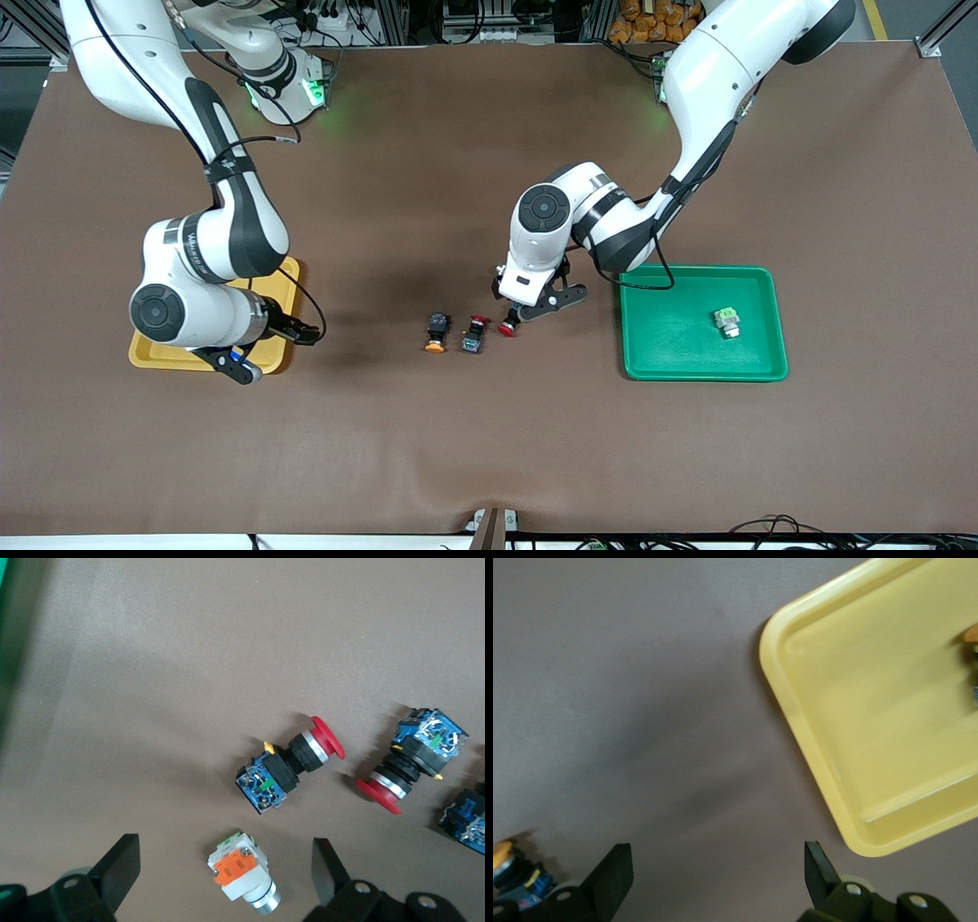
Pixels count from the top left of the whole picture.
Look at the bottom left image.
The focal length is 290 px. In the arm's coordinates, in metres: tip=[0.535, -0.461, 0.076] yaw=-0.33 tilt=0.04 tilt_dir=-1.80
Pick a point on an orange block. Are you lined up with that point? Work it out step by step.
Orange block: pixel (242, 879)
Spot straight below the gripper: (232, 805)
Error right in the picture ~ 0.008 m
Error up in the picture ~ -0.049 m
Picture right, in the arm's axes = (cos(yaw), sin(yaw)) = (cos(-0.33), sin(-0.33)) = (0.946, -0.324)
Picture up, in the arm's axes = (-sin(yaw), cos(yaw)) = (0.324, 0.946)
Move = error right * picture right + error up * picture up = 0.008 * (0.946, -0.324) + (-0.049) * (0.324, 0.946) = (-0.008, -0.049) m
Goal = tip + move = (0.535, -0.461) + (-0.008, -0.049) = (0.527, -0.510) m
Distance to move = sqrt((-0.008)**2 + (-0.049)**2) = 0.050 m
Lined up (within 0.02 m)? 0.050 >= 0.02, so no
